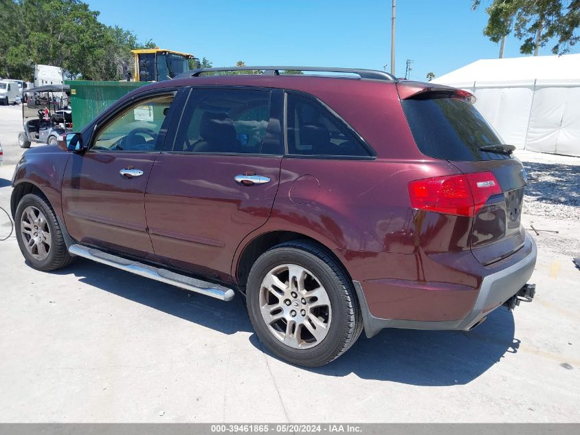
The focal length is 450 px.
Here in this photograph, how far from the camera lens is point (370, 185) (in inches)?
105

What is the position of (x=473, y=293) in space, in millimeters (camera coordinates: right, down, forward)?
(1038, 427, 2567)

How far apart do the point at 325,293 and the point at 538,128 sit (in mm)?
18874

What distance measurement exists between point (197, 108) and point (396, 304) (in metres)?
2.14

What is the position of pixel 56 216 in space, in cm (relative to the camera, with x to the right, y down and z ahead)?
(-226, -1, 440)

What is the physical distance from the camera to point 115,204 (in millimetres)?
3850

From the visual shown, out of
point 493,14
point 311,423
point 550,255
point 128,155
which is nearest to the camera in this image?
point 311,423

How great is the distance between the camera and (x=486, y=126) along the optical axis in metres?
3.26

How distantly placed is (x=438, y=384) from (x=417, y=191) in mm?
1315

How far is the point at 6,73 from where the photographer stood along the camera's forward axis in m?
56.6

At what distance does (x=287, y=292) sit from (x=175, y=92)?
1.90 m

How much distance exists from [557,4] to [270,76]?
11273 mm

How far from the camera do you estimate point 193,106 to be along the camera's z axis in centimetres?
360

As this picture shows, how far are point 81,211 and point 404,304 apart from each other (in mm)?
3017

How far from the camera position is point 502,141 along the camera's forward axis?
11.0ft

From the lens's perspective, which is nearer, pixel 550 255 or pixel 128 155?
pixel 128 155

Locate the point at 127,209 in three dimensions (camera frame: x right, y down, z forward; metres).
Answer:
(-1.35, -0.06, 3.77)

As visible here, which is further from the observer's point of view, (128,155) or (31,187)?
(31,187)

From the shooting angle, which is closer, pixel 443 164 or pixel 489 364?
pixel 443 164

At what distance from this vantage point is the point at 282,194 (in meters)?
2.94

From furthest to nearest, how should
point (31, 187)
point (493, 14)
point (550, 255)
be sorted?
point (493, 14), point (550, 255), point (31, 187)

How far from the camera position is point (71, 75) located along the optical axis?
5136 cm

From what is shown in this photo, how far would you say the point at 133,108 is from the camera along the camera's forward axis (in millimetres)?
4061
